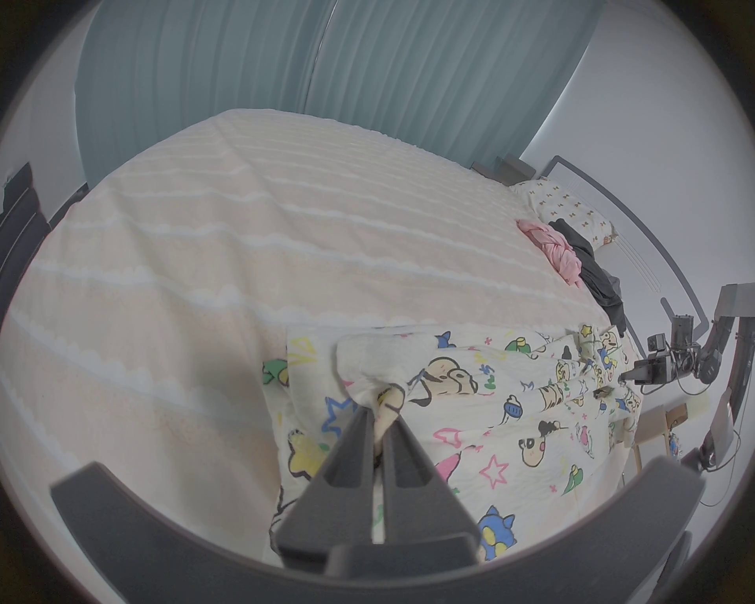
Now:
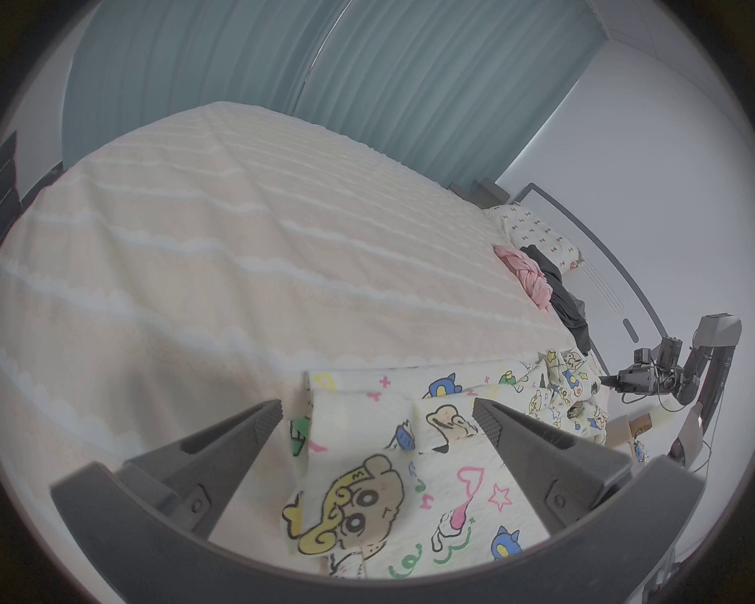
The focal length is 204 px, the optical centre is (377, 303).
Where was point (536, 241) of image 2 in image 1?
[566, 216]
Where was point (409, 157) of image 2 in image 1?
[425, 140]
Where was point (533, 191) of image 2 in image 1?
[559, 164]
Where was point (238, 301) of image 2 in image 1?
[238, 269]
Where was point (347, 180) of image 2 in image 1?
[353, 165]
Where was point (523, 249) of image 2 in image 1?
[550, 224]
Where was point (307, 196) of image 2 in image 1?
[310, 182]
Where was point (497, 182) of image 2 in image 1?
[521, 158]
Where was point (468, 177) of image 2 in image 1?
[490, 155]
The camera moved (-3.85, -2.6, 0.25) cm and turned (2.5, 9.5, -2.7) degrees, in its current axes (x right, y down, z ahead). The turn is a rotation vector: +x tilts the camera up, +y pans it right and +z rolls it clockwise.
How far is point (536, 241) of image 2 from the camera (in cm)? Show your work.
Same point in image 1: (566, 216)
Lens distortion: too large to triangulate
Estimated depth ≈ 103.5 cm
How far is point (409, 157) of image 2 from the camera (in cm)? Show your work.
Same point in image 1: (425, 140)
Lens distortion: too large to triangulate
Estimated depth ≈ 116.0 cm
